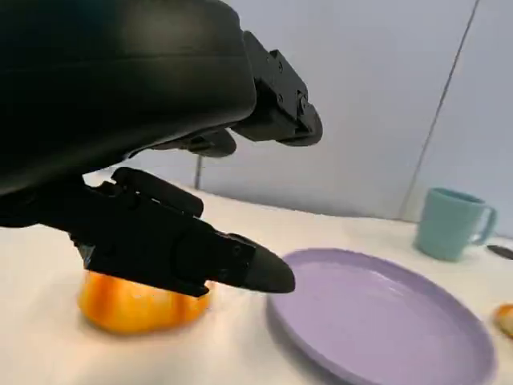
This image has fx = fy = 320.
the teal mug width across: 11.2 cm
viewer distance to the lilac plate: 29.8 cm
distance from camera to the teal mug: 45.1 cm
